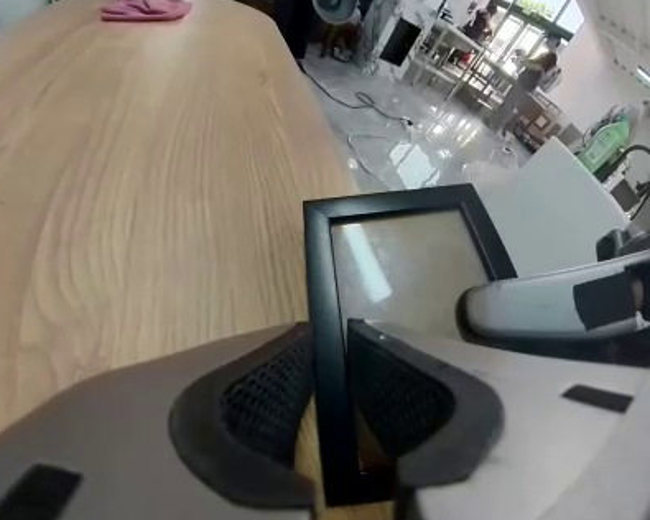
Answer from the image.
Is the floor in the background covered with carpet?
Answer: No, the floor is shiny and smooth.
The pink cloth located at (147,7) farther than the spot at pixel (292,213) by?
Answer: 4.9 centimetres
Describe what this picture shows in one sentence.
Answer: A gripper holds a rectangular frame at the edge of a wooden table, with a folded cloth at the far end and people in a bright room in the background.
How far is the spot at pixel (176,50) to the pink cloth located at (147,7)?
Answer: 17.0 centimetres
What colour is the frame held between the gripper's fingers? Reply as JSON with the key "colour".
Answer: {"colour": "black"}
